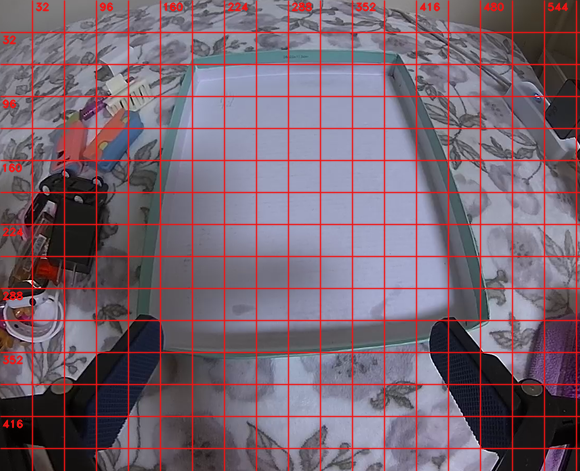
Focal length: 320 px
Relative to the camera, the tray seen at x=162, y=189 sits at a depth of 0.236 m.
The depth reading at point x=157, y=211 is 0.226 m.
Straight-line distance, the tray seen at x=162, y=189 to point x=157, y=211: 0.021 m.
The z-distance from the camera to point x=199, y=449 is 0.174 m.
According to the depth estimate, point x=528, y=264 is 0.227 m from the camera.
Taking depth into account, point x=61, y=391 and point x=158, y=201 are 0.188 m apart.
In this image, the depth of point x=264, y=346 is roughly 0.206 m.
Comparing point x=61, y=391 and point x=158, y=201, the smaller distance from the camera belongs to point x=61, y=391.
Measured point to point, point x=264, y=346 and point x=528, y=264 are 0.232 m apart.
